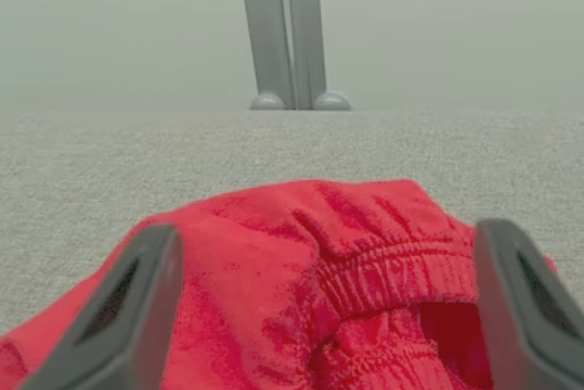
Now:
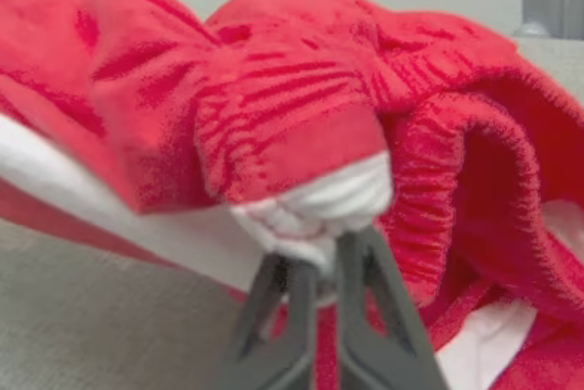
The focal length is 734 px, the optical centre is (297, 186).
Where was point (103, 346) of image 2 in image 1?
out of view
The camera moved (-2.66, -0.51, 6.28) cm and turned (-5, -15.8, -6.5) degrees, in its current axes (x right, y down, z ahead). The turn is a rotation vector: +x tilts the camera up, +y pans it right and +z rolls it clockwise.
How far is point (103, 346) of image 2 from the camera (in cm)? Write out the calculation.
Match in image 1: out of view, so can't triangulate
Estimated depth ≈ 24.2 cm
